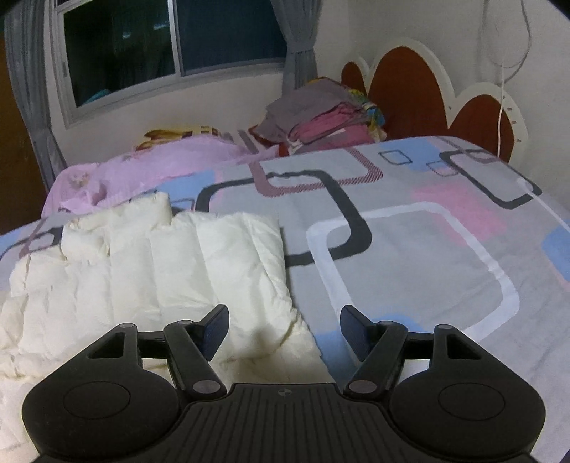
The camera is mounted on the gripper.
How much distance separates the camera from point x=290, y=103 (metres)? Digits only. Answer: 1.37
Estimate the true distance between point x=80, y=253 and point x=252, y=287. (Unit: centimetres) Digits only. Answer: 29
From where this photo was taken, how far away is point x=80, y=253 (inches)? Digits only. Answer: 12
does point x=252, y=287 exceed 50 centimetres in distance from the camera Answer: no
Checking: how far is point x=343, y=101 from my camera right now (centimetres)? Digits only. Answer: 117
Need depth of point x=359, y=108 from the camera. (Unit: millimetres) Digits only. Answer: 1178
